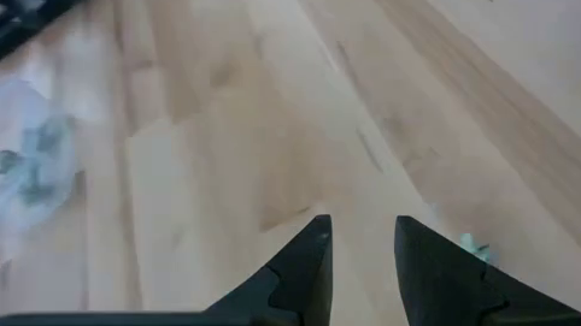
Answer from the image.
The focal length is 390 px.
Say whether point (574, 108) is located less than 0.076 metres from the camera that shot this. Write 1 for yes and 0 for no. 0
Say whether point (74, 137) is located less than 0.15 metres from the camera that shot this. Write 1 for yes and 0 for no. 0
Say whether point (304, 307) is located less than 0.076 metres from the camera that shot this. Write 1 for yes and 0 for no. 1
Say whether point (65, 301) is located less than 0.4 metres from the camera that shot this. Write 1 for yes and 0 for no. 1
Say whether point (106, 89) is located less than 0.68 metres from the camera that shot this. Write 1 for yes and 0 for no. 1
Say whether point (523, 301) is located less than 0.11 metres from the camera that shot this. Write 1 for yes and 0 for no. 1
